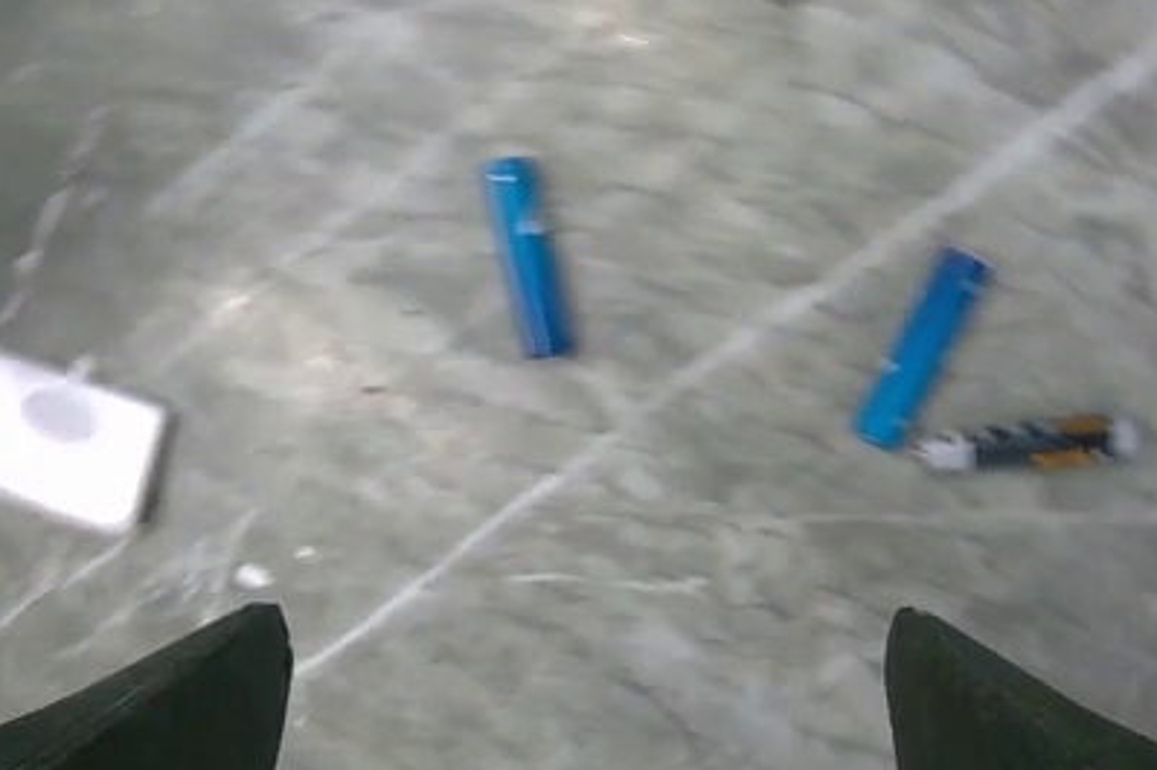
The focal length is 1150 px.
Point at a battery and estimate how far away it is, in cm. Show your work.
Pixel: (1088, 440)
Opposite edges: (924, 458), (1137, 433)
Apparent span = √((1137 - 924)² + (458 - 433)²) = 214 px
Real span ≈ 4.4 cm
Distance = focal length × real span / apparent span = 1150 × 4.4 / 214 = 23.6 cm
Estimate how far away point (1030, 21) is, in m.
0.229
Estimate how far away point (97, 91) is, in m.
0.263
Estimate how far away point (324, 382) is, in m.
0.267
